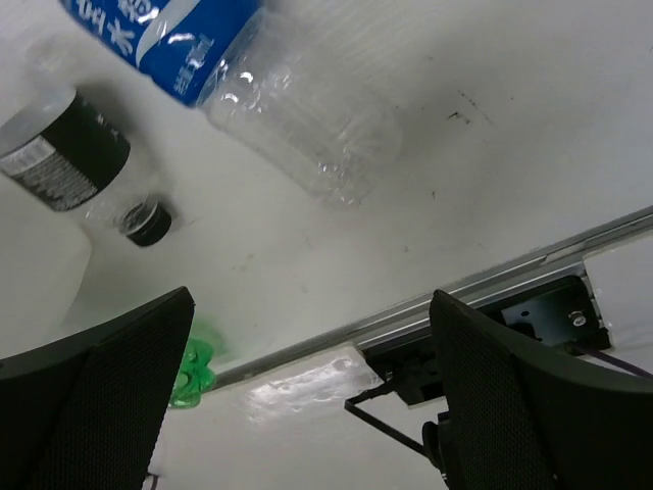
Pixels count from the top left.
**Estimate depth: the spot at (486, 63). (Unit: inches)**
8.6 in.

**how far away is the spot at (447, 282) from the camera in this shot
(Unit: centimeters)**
32.4 cm.

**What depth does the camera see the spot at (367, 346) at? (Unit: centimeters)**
37.9 cm.

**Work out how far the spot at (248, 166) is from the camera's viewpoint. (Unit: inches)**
10.5 in.

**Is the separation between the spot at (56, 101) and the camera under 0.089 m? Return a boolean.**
False

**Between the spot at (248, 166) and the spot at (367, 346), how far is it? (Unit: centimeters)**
20.6 cm.

